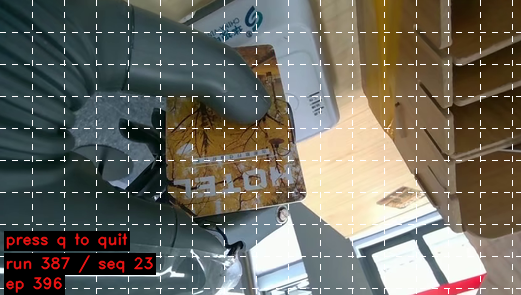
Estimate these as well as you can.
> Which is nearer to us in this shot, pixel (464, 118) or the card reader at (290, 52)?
Pixel (464, 118)
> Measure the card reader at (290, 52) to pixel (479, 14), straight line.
0.090 m
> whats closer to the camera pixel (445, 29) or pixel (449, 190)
Pixel (445, 29)
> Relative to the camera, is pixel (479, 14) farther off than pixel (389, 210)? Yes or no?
No
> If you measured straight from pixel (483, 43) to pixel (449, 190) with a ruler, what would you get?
0.071 m
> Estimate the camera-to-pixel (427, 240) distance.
2.919 m
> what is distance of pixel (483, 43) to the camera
0.104 m
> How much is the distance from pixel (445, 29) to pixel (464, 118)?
0.057 m
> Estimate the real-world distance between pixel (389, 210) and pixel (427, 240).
3.057 m
